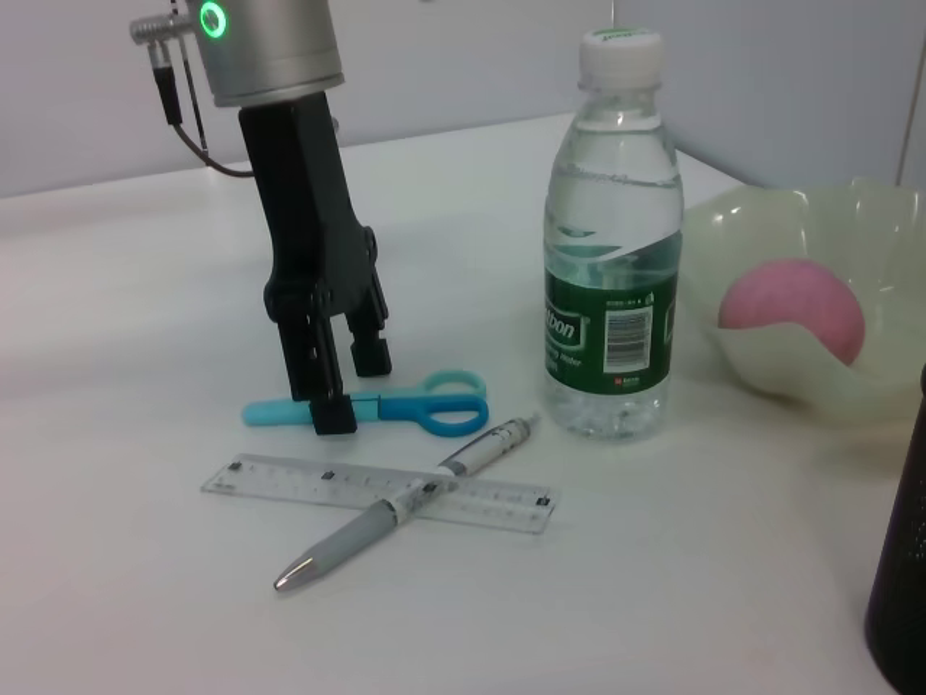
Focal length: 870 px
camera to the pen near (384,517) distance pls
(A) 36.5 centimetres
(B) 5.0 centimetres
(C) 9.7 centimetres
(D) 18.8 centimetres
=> A
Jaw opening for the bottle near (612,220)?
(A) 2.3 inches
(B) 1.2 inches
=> A
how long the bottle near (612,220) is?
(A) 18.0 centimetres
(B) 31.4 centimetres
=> A
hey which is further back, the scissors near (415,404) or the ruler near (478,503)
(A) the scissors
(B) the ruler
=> A
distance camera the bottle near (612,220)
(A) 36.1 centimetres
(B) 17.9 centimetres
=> A
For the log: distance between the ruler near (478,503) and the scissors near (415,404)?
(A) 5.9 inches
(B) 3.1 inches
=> B
